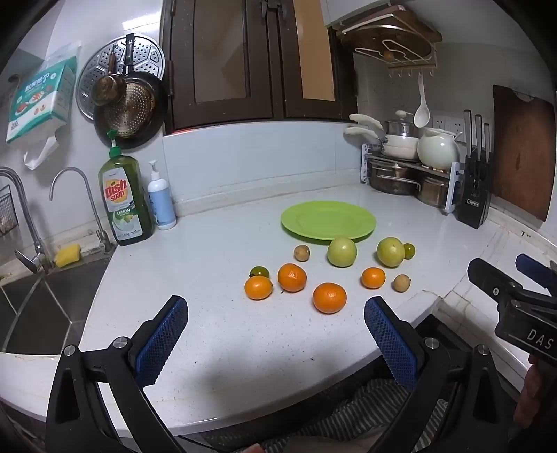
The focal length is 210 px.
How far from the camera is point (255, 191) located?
0.670 metres

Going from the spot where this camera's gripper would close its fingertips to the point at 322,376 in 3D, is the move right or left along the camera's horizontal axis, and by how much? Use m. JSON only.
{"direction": "right", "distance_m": 0.047}

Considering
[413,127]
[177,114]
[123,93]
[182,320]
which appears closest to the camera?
[182,320]

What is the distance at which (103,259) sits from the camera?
1.393 ft

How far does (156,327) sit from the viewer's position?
0.248ft

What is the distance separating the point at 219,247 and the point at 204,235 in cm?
7.7

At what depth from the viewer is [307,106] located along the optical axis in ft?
2.267

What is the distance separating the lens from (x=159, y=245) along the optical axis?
0.448 meters

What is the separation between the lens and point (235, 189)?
0.648 meters

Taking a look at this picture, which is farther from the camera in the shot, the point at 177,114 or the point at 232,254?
the point at 177,114

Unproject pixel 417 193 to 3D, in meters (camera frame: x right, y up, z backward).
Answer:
(0.516, 0.157, -0.647)

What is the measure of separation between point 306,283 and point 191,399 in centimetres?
22.6

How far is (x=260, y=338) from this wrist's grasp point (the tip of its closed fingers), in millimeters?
132

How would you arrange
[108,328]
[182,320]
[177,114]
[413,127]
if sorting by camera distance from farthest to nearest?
[413,127]
[177,114]
[108,328]
[182,320]

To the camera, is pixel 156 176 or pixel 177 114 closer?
pixel 156 176

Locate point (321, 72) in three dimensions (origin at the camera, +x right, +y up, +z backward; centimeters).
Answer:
(18.3, 66.0, -65.8)

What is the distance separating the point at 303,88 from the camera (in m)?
0.661

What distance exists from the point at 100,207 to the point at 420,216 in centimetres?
90.6

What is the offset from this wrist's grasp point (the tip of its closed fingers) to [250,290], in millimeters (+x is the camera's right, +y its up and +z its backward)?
(-34, -36, -148)

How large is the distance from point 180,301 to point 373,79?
0.987 metres

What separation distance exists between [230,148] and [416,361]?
25.60 inches

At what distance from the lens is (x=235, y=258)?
38.9 cm

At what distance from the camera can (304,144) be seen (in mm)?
683

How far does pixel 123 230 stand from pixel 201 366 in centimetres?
41.8

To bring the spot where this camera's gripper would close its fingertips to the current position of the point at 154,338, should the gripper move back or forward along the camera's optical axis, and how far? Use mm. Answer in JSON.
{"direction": "back", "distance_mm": 61}

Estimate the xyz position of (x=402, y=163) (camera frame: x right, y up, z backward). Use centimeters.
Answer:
(43.2, 25.0, -61.0)

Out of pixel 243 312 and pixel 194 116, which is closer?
pixel 243 312
